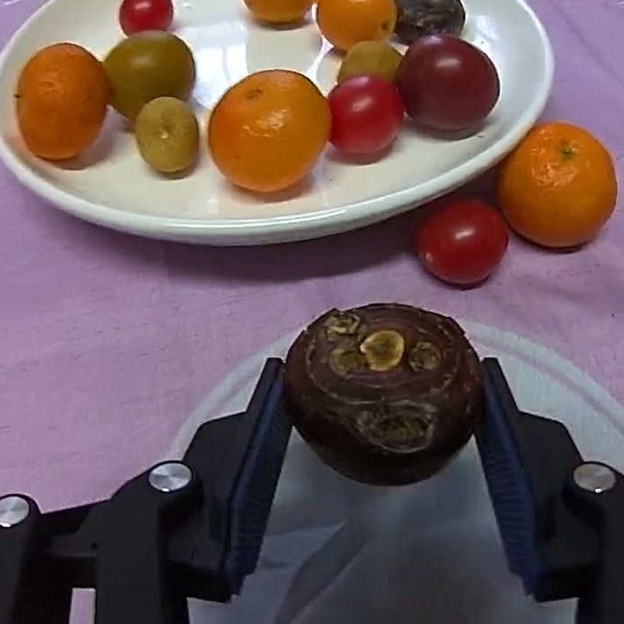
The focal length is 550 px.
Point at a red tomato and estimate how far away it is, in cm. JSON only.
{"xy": [465, 238], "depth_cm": 17.1}
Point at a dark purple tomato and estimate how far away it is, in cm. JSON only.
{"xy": [449, 85], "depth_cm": 19.6}
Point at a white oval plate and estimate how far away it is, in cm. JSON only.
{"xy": [109, 186], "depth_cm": 18.7}
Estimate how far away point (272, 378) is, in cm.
11.0
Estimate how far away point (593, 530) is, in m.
0.07
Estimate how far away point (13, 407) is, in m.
0.14
